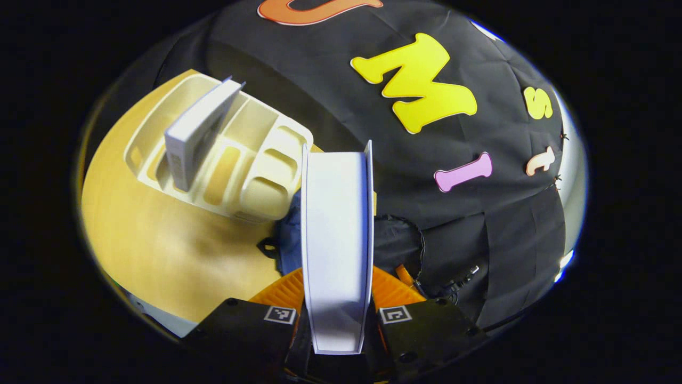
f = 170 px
Give me the range from the camera to the white book at pixel x=335, y=234. I need it in millimetres. 90
How far apart, point to point, are the white book at pixel x=335, y=234 and the cream bookshelf at pixel x=256, y=160, in millimetres? 267
which of the cream bookshelf at pixel x=256, y=160 and the blue schoolbag at pixel x=290, y=240 does the camera see from farther away blue schoolbag
